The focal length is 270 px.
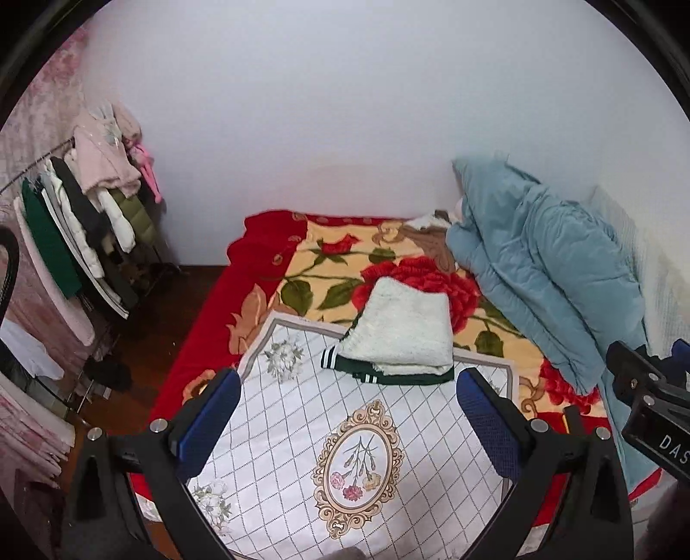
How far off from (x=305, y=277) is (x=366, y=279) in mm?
242

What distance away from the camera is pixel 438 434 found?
573 mm

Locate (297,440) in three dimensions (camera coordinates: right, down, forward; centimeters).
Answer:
(-12.6, 38.3, 58.7)

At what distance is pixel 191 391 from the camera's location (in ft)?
2.19

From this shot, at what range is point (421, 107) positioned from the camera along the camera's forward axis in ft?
3.04

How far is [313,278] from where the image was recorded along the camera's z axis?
3.372ft

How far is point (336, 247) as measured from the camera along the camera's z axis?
1162 millimetres

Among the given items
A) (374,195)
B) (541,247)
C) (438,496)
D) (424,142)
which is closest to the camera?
(438,496)

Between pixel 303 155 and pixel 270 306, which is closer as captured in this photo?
pixel 270 306

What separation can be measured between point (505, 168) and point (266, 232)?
1171mm

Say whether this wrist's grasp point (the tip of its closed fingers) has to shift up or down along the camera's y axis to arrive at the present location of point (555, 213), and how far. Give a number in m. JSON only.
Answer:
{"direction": "up", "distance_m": 0.314}

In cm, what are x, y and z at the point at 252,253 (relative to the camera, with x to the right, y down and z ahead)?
(-43.0, -17.3, 113.5)

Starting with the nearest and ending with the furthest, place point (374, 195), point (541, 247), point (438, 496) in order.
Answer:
point (438, 496)
point (541, 247)
point (374, 195)

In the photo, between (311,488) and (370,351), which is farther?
(370,351)

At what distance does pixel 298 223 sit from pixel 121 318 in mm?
1211

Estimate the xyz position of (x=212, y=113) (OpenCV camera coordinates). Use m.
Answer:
(-0.695, -0.923, 1.005)

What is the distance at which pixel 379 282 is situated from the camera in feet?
2.96

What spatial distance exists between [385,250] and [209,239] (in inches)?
46.94

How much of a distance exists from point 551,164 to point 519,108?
1.150 feet

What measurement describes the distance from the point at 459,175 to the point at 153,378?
1.93 metres

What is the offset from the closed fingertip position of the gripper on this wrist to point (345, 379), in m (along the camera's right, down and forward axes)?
(-0.004, 0.216, 0.586)

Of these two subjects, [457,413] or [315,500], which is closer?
[315,500]

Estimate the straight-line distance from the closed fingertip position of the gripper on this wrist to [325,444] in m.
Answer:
0.57

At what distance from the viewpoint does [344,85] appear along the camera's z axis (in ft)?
2.96

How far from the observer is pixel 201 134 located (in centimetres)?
108.2

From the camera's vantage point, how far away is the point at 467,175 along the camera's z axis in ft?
3.18

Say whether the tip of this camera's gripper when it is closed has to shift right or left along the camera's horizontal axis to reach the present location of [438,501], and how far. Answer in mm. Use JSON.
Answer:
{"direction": "right", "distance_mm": 216}
